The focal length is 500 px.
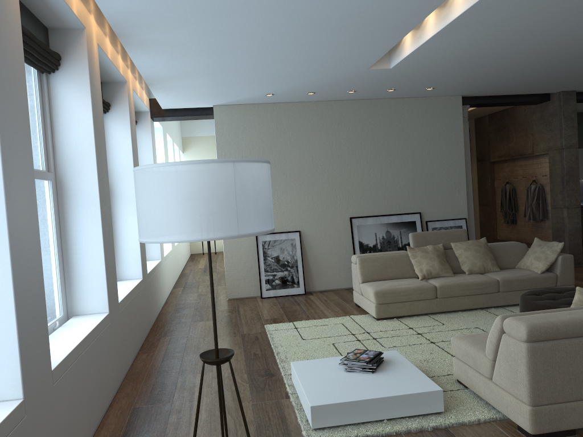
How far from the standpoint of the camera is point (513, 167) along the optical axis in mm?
10188

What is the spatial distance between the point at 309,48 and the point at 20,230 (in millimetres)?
3478

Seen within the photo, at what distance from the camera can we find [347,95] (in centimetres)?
761

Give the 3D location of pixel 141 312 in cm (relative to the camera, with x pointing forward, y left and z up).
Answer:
(572, 170, -107)

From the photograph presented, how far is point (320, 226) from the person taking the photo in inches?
314

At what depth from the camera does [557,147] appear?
8682mm

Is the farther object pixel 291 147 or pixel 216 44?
pixel 291 147

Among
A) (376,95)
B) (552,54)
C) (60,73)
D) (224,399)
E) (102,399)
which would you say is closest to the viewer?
(224,399)

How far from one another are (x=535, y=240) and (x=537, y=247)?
230 mm

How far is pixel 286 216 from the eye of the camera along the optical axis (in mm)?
7905

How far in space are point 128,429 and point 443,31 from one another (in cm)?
432

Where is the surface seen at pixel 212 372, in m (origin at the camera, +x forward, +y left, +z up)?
(4.53, 0.71, -1.39)

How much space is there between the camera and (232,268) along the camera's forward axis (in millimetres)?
7814

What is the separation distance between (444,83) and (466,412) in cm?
515

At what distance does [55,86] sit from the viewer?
4.06 m

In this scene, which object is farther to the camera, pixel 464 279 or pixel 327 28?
pixel 464 279

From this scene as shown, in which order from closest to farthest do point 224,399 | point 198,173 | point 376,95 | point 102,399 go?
point 198,173 < point 224,399 < point 102,399 < point 376,95

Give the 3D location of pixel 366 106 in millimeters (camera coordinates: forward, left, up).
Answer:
(8030, -1200, 1779)

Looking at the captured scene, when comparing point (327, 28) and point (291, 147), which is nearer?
point (327, 28)

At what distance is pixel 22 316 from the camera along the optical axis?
2402 millimetres

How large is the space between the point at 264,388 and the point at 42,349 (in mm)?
1939

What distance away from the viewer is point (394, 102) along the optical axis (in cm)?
809

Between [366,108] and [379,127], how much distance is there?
0.36m
